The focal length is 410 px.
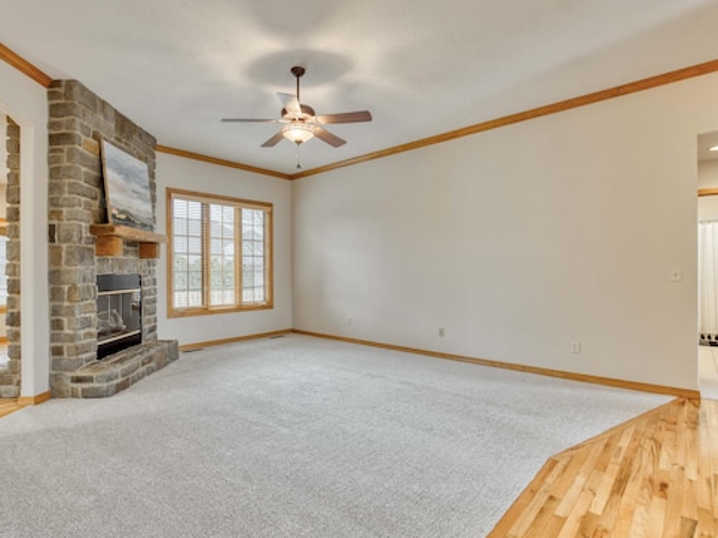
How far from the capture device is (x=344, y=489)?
2246 mm

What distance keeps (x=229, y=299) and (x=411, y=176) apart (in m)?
3.52

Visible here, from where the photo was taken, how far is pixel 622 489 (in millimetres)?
2346

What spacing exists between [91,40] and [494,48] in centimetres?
319

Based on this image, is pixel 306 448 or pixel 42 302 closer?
pixel 306 448

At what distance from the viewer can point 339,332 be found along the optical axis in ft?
22.7

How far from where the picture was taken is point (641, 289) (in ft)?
13.7

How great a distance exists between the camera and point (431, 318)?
5761 millimetres

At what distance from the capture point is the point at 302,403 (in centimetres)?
366

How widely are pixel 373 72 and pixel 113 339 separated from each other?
3.92 meters

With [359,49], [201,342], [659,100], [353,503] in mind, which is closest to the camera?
[353,503]

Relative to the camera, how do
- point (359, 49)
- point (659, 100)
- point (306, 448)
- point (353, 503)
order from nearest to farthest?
1. point (353, 503)
2. point (306, 448)
3. point (359, 49)
4. point (659, 100)

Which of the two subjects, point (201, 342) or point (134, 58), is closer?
point (134, 58)

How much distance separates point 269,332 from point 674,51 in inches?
248

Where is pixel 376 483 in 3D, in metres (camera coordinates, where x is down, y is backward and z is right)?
(1.21, -2.32, 0.09)

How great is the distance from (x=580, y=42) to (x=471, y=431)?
313 centimetres

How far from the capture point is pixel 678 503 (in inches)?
87.5

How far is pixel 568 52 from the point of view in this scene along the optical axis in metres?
3.53

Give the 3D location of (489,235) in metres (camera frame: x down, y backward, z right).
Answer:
(-0.41, -5.21, 1.59)

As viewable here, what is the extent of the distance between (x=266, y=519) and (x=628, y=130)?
461 cm

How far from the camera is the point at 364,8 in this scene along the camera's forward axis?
2.80 meters

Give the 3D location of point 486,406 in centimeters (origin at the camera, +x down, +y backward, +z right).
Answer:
(120, -367, 110)
